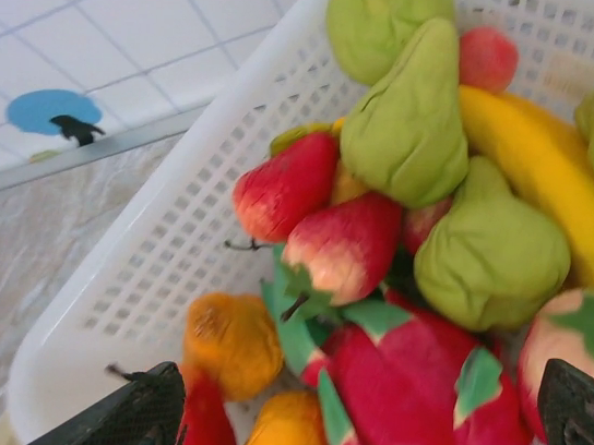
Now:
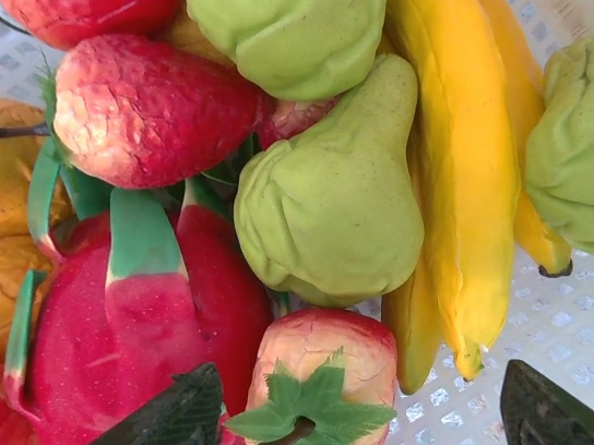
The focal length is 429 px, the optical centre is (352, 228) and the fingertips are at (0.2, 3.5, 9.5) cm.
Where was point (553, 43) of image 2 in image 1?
[567, 109]
